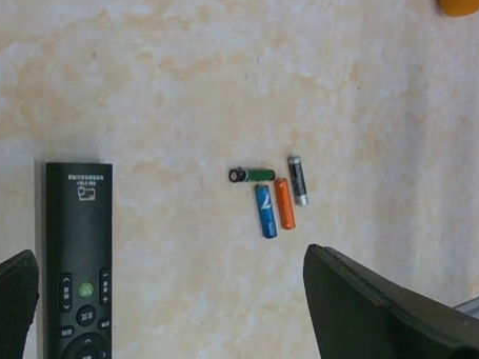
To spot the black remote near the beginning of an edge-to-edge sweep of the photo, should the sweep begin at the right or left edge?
left
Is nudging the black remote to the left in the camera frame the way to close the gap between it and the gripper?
no
